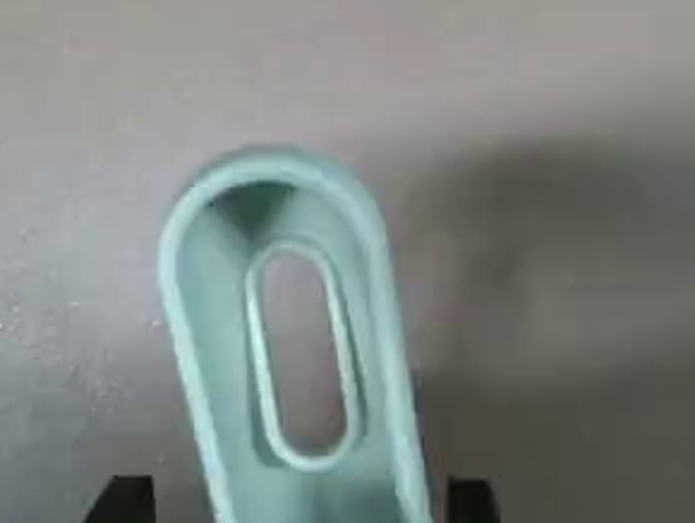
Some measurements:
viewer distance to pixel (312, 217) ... 138 millimeters
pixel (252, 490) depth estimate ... 144 millimeters
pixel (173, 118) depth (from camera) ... 219 millimeters
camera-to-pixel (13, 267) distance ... 222 millimeters
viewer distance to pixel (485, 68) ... 214 millimeters
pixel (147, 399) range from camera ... 220 millimeters
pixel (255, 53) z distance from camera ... 218 millimeters
